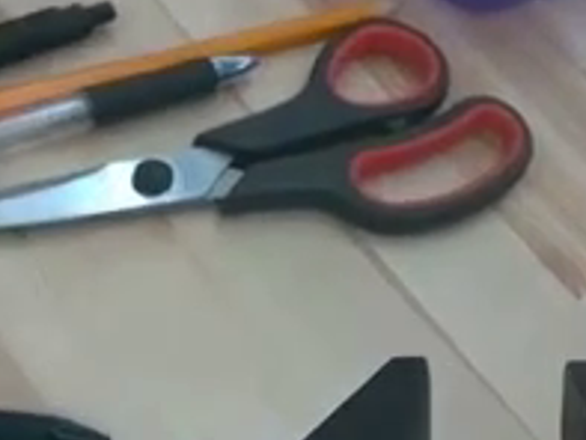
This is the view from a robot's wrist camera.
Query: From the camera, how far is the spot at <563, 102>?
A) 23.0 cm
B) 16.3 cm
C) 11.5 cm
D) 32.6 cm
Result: D) 32.6 cm
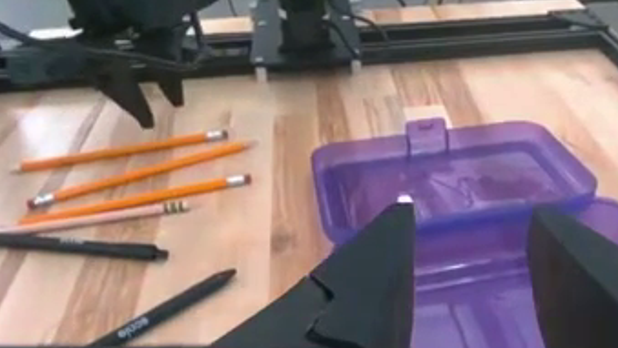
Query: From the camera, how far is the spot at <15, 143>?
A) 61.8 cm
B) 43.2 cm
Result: A) 61.8 cm
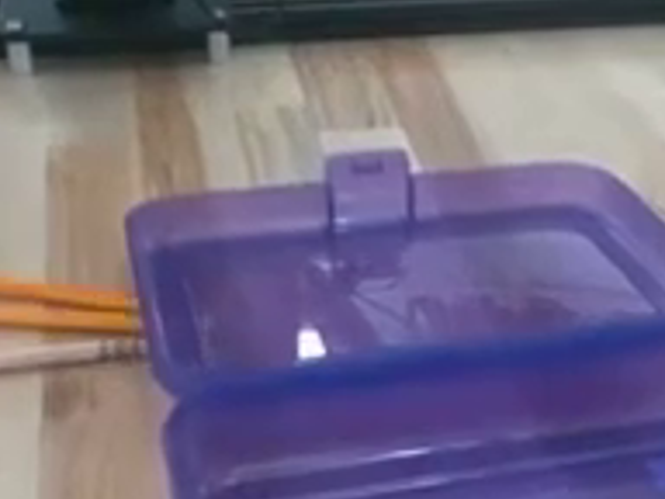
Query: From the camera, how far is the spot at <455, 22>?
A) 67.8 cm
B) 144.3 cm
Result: A) 67.8 cm
